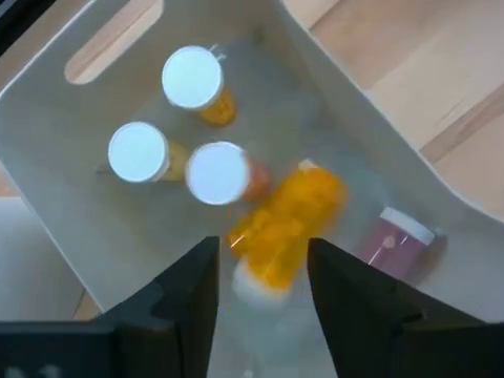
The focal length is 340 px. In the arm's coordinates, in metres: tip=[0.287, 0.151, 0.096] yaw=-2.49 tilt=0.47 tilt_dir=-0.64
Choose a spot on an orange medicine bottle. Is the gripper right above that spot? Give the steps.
Orange medicine bottle: pixel (289, 214)
Where the gripper would land: (273, 242)
Error right in the image ≈ 0.008 m
Error up in the image ≈ 0.014 m
Image right, in the arm's axes = (cos(yaw), sin(yaw)) = (cos(-2.49), sin(-2.49)) = (-0.795, -0.606)
Image up, in the arm's axes = (-sin(yaw), cos(yaw)) = (0.606, -0.795)
Move = error right × image right + error up × image up = 0.008 × (-0.795, -0.606) + 0.014 × (0.606, -0.795) = (0.002, -0.016) m
Target = tip + move = (0.287, 0.151) + (0.002, -0.016) = (0.289, 0.135) m
Distance to move = √(0.002² + (-0.016)²) = 0.016 m
Lined up (within 0.02 m)? 0.016 < 0.02, so yes
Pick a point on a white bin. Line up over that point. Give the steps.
White bin: pixel (42, 125)
Where the gripper would land: (273, 242)
Error right in the image ≈ -0.107 m
Error up in the image ≈ 0.056 m
Image right, in the arm's axes = (cos(yaw), sin(yaw)) = (cos(-2.49), sin(-2.49)) = (-0.795, -0.606)
Image up, in the arm's axes = (-sin(yaw), cos(yaw)) = (0.606, -0.795)
Move = error right × image right + error up × image up = -0.107 × (-0.795, -0.606) + 0.056 × (0.606, -0.795) = (0.119, 0.020) m
Target = tip + move = (0.287, 0.151) + (0.119, 0.020) = (0.406, 0.171) m
Distance to move = √(0.119² + 0.020²) = 0.121 m
Already lined up (within 0.02 m)? 0.121 ≥ 0.02, so no
